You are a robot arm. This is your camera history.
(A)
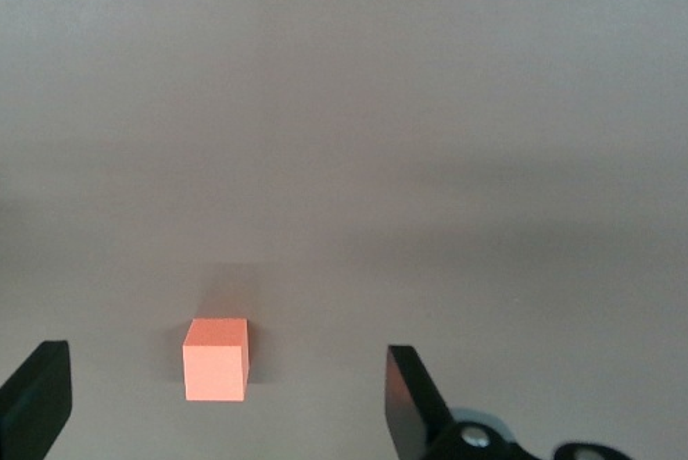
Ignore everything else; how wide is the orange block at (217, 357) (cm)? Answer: 6.7 centimetres
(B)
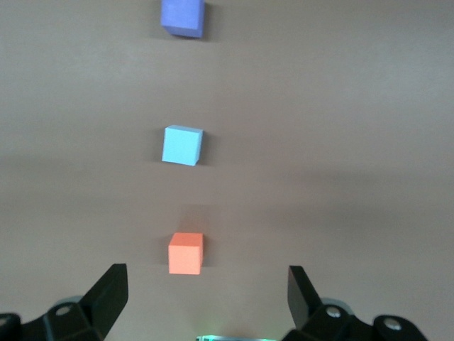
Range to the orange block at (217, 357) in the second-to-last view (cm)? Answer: 54.6 centimetres
